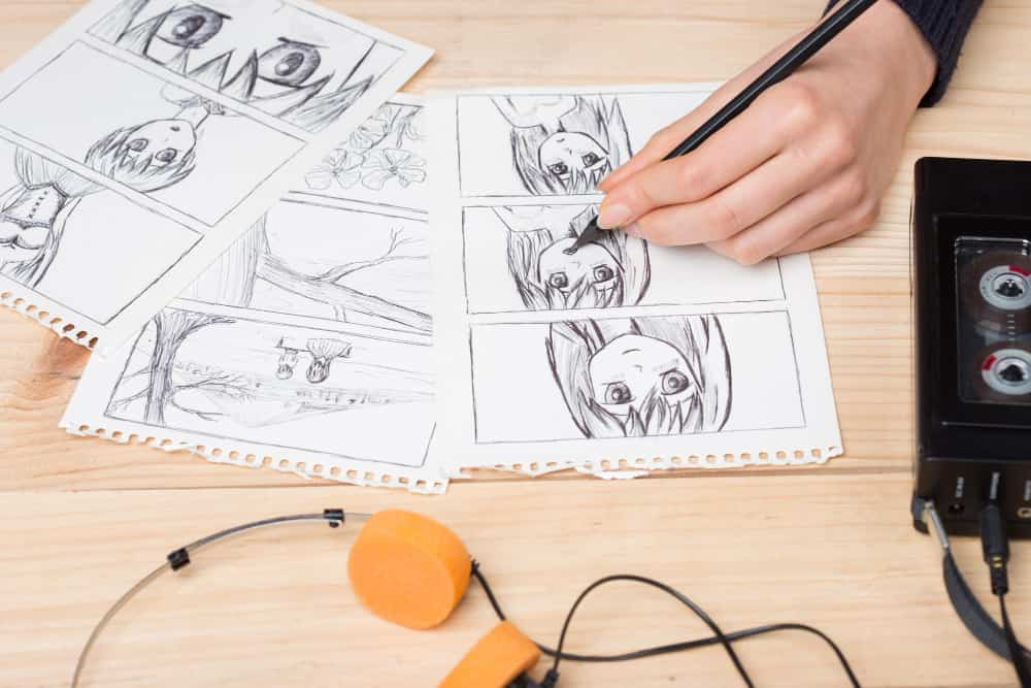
Sanity check: how long is the comic panel at (634,377) really?
Answer:
about 12.3 cm
How wide does the hand have to open to take the cable connector at (995,547)?
Answer:
about 0.9 cm
How far is the cable connector at (995,547) from the comic panel at (634,377)?
Answer:
about 14.6 cm
How far is the cable connector at (995,547) from me, looking through this camera?
Answer:
about 56.4 cm
